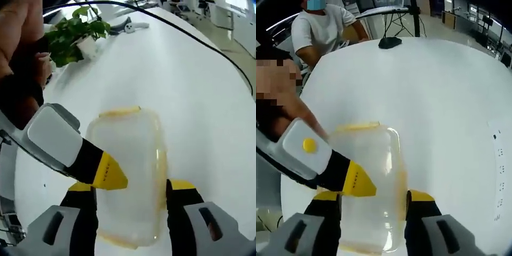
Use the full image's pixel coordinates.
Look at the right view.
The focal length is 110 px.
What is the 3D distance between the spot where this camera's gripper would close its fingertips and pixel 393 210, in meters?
0.087

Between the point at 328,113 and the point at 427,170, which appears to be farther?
the point at 328,113

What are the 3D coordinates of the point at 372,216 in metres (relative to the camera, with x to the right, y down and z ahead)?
(-0.017, 0.158, 0.155)

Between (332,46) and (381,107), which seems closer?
(381,107)

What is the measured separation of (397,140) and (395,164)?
0.045m

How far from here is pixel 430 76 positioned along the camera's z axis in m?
0.266

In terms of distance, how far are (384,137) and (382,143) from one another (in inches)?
0.48

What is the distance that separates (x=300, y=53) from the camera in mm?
380

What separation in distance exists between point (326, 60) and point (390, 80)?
1.204 ft

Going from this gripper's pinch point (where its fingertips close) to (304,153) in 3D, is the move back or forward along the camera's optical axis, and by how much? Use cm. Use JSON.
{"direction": "back", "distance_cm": 8.1}

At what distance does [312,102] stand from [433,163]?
1.198 feet

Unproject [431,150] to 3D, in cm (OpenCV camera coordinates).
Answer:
(8.9, 4.0, 19.2)

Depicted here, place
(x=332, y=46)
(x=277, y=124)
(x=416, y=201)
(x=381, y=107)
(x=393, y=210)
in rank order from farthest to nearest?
(x=332, y=46), (x=381, y=107), (x=393, y=210), (x=416, y=201), (x=277, y=124)

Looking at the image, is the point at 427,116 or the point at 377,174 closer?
the point at 377,174

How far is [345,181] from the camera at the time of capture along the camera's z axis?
0.061 meters

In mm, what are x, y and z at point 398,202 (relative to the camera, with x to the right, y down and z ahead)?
(28, 127, 162)

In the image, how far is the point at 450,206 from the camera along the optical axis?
0.142m

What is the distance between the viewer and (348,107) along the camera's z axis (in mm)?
259

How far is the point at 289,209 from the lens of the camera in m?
0.162

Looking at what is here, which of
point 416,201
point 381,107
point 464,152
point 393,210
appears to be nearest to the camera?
point 416,201

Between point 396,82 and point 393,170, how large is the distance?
0.675ft

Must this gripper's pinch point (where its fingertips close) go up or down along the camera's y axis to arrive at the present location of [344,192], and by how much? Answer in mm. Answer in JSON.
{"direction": "up", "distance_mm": 22}

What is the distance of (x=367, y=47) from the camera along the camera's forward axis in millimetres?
383

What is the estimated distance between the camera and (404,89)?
0.256 metres

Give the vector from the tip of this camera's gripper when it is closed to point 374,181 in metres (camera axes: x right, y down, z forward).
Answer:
(-0.014, 0.030, 0.060)

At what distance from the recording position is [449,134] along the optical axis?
0.651ft

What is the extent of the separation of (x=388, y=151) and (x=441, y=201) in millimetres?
140
